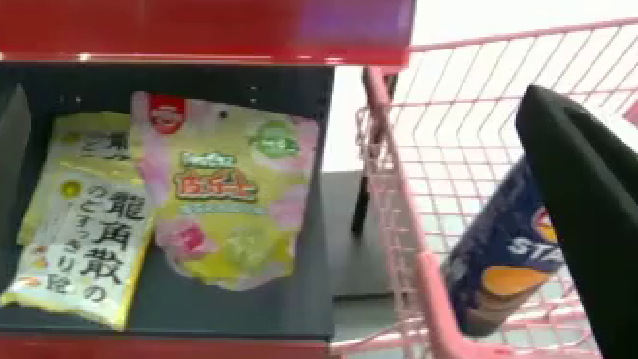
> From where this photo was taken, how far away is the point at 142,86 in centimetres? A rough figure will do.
74 cm
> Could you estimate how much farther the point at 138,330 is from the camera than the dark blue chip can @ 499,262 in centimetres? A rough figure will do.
13 cm
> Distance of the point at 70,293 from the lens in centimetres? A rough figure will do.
61 cm
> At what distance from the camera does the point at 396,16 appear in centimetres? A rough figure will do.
32 cm
